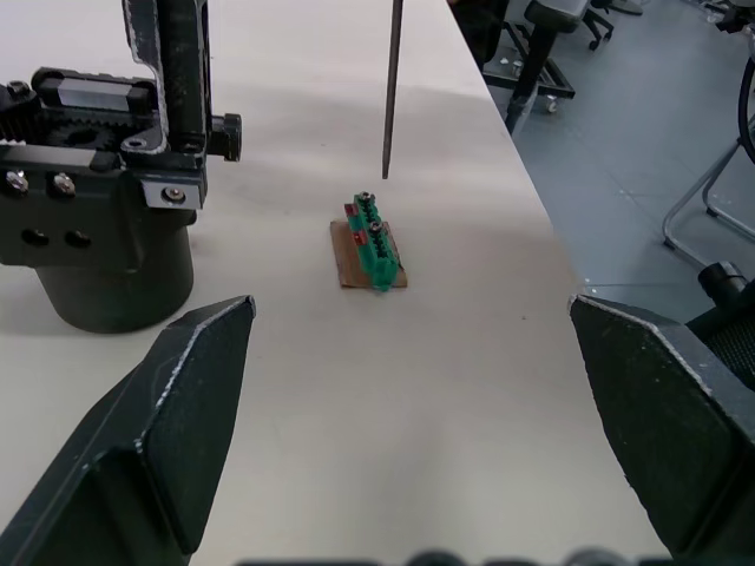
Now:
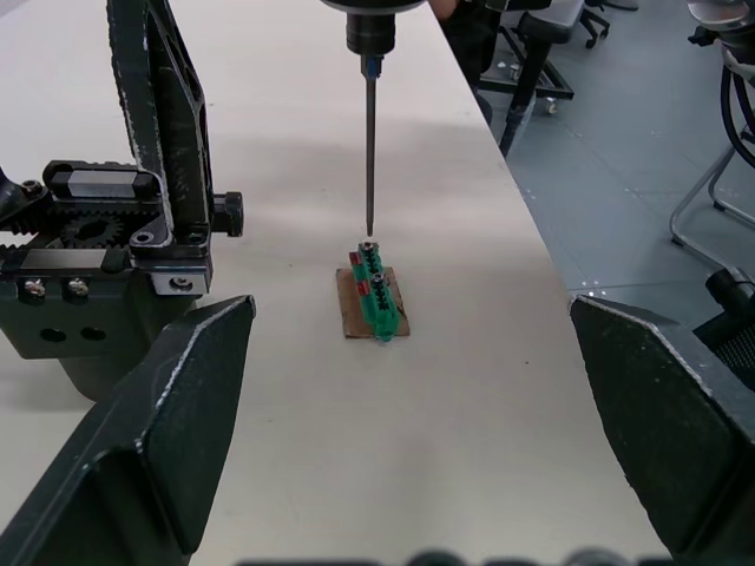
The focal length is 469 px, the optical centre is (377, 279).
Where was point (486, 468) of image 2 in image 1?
[479, 416]
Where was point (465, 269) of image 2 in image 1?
[464, 228]
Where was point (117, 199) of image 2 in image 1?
[109, 111]
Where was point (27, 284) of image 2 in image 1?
[9, 176]
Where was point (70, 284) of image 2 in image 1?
[55, 180]
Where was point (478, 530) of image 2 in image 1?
[469, 473]
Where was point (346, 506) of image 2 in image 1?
[334, 443]
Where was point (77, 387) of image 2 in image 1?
[57, 309]
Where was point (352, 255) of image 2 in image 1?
[347, 206]
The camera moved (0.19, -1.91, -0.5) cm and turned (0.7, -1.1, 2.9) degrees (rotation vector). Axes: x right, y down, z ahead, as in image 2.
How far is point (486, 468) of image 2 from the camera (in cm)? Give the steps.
Match in image 1: (479, 416)
Lens distortion: small
Corrected for the turn = (479, 416) rotated by (-0.7, 1.1, -2.9) degrees = (496, 417)
Shift in y = 417 − 468 = -51 px
Pixels from centre = 417 − 279 = 138 px
Depth = (focal length × move down − pixels from centre × move ahead) ÷ shift = (469 × (-1.91) − 138 × (-0.5)) ÷ (-51) = (-895.79 − (-69)) ÷ (-51) = -826.79 ÷ (-51) = 16.2 cm
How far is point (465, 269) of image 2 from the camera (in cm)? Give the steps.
Match in image 1: (464, 228)
Lens distortion: small
Corrected for the turn = (464, 228) rotated by (-0.7, 1.1, -2.9) degrees = (471, 229)
Shift in y = 229 − 269 = -40 px
Pixels from centre = 229 − 279 = -50 px
Depth = (focal length × move down − pixels from centre × move ahead) ÷ shift = (469 × (-1.91) − (-50) × (-0.5)) ÷ (-40) = (-895.79 − 25) ÷ (-40) = -920.79 ÷ (-40) = 23.0 cm
